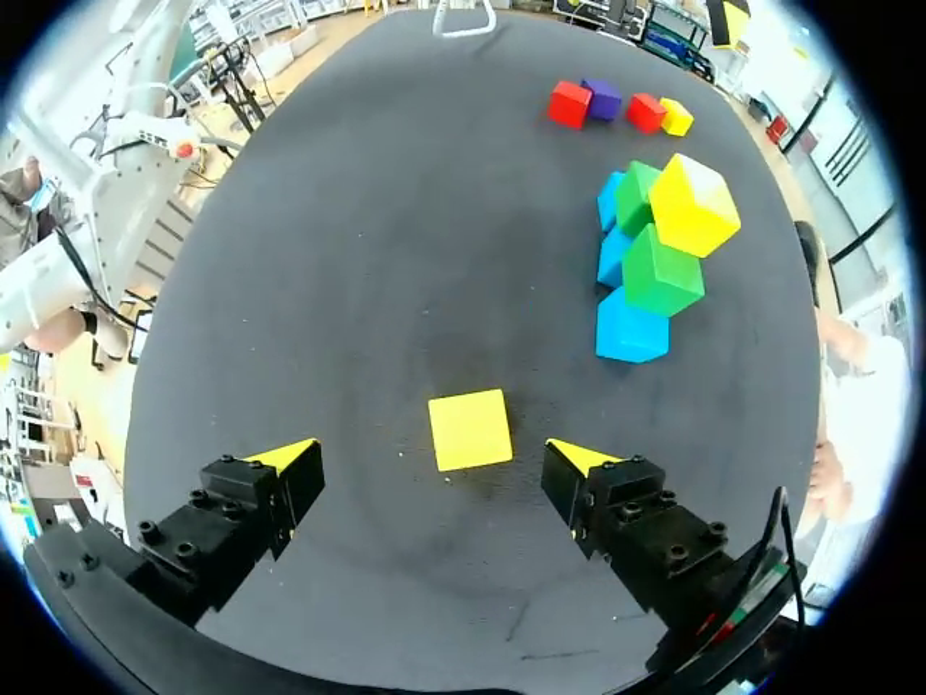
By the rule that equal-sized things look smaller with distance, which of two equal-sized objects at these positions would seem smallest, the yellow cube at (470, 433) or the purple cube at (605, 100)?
the purple cube
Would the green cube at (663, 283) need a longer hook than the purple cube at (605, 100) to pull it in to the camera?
no
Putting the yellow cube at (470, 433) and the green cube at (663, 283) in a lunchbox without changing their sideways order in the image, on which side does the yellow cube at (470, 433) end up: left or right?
left
